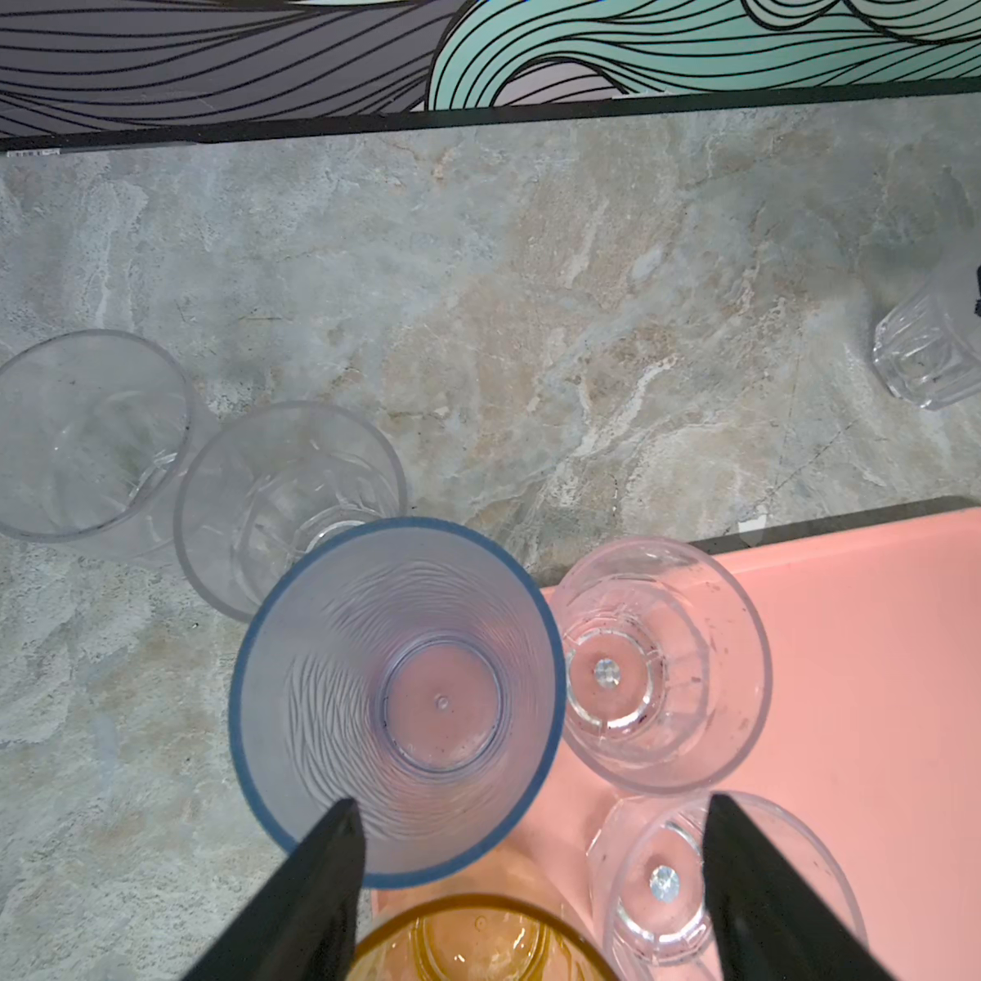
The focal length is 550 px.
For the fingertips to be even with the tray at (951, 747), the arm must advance 13.5 centimetres.
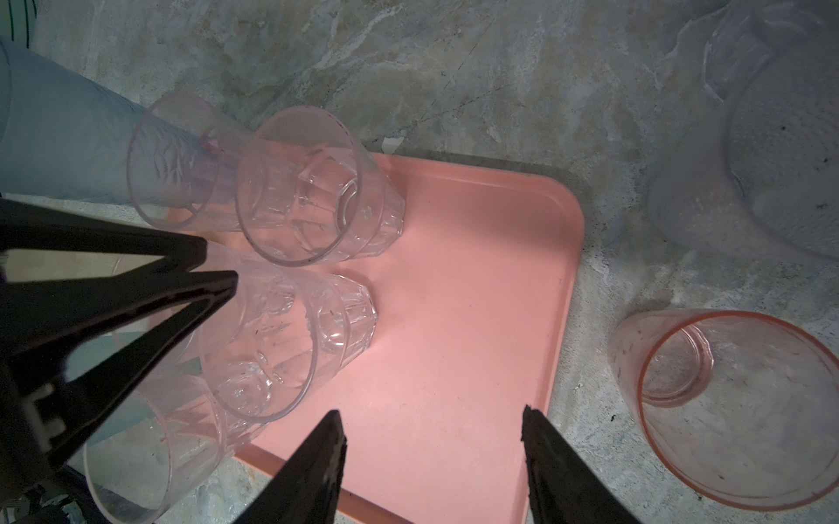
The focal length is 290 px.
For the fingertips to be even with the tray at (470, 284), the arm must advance 13.3 centimetres.
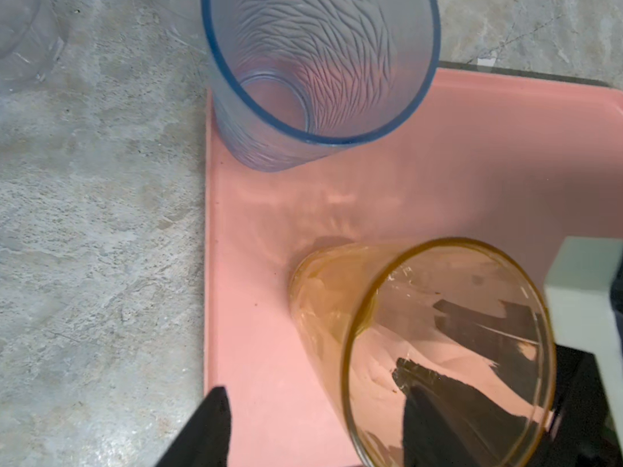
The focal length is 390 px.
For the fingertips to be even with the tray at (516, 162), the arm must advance 22.6 centimetres.
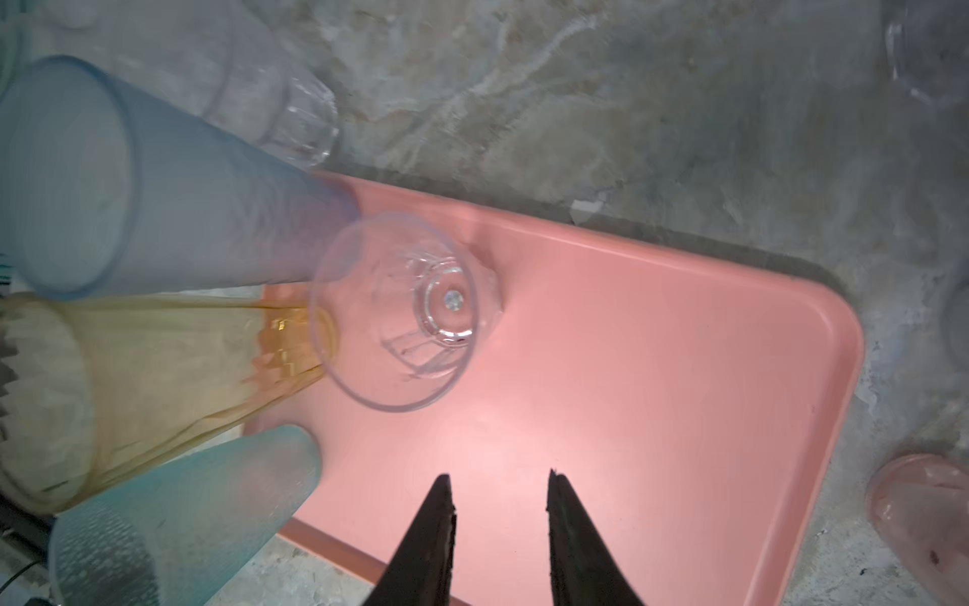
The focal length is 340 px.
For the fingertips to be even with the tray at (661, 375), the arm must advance 10.9 centimetres.
